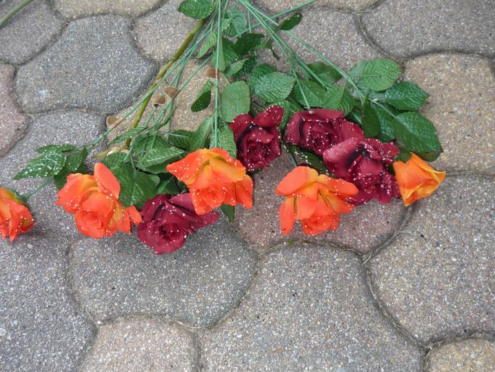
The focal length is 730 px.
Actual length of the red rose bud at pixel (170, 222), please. 3.0 in
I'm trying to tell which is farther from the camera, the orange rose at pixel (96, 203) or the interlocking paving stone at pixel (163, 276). the interlocking paving stone
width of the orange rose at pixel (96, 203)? 2.8 in
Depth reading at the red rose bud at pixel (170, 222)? 26.3 in
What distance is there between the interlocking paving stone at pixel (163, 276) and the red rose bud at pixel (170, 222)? 4.5 in
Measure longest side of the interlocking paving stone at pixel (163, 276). 7.5 in
